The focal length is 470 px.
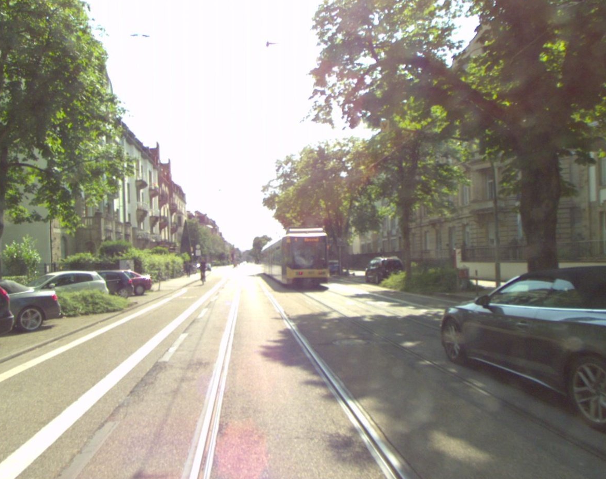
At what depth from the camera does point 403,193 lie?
25.5 meters

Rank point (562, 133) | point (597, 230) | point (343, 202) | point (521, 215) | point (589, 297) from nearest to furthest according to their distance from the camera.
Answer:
point (589, 297), point (562, 133), point (521, 215), point (597, 230), point (343, 202)

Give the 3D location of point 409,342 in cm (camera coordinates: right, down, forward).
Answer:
(198, 205, 963)

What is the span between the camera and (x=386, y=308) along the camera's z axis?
15.9 meters

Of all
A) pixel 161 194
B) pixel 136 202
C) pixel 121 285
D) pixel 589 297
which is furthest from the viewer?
pixel 161 194

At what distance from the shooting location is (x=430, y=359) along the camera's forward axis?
806 centimetres

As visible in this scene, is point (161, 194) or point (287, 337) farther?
point (161, 194)

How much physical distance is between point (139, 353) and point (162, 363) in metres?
1.20

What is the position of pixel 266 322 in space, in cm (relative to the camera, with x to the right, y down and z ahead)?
(-111, 226, 1276)

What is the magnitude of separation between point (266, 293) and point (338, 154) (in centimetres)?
2260

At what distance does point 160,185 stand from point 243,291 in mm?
50222

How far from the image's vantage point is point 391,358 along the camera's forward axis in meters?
7.99

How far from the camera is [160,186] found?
63.0m

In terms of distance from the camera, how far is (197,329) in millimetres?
11806

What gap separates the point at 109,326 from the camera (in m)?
13.1

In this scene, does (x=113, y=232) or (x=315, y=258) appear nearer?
(x=315, y=258)

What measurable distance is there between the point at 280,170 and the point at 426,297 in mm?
42633

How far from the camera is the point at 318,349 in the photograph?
8.87 meters

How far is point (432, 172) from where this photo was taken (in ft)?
87.4

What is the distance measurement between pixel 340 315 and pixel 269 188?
47.7 m

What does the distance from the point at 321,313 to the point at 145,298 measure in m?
11.9

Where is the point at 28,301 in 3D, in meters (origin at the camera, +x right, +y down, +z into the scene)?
(-6.99, 1.54, 10.99)

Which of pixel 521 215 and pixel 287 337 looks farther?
pixel 521 215
